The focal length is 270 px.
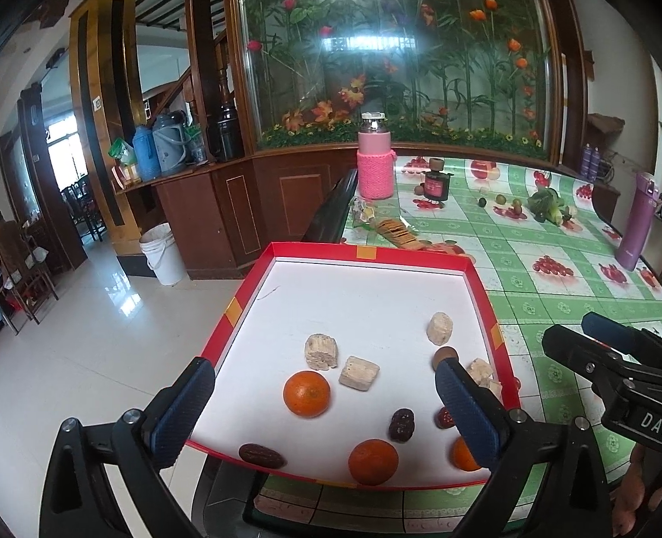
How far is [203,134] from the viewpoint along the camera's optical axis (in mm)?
1205

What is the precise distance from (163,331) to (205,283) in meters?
0.444

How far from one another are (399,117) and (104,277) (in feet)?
8.890

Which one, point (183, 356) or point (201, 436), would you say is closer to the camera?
point (201, 436)

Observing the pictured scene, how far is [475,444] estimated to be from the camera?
0.063m

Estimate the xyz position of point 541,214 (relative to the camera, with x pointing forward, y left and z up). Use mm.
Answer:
(446, -467, 127)

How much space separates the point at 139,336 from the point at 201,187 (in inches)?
37.07

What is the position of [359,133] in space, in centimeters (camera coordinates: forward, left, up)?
(49.3, -6.0, 27.8)

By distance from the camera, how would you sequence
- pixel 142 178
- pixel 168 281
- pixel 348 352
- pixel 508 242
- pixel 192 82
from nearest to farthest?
pixel 348 352 < pixel 508 242 < pixel 192 82 < pixel 142 178 < pixel 168 281

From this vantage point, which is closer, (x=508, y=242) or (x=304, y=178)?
(x=508, y=242)

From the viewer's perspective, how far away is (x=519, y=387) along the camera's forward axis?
0.185 m

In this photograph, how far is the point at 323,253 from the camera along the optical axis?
339mm

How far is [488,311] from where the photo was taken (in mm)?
237

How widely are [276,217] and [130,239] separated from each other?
1.212m

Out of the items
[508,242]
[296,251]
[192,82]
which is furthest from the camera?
[192,82]

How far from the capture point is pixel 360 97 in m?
1.122

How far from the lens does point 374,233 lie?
0.434m

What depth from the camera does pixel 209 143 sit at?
122.7 centimetres

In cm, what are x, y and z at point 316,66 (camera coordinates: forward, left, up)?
(107.5, 6.6, 104.2)

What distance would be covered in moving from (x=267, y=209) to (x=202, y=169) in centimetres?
45.2

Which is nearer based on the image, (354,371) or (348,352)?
(354,371)

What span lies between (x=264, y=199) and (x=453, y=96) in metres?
1.222

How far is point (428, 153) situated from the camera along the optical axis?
3.887ft
